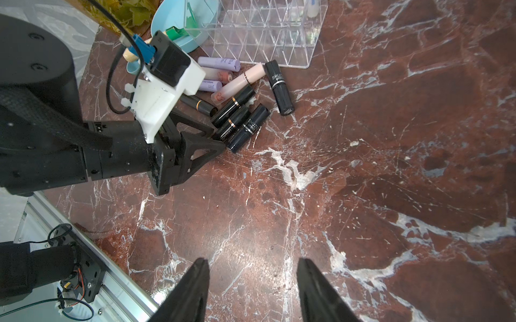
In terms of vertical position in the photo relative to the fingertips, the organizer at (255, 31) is further up.
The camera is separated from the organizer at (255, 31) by 0.30m.
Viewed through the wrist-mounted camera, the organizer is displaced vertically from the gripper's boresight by 0.13m up.
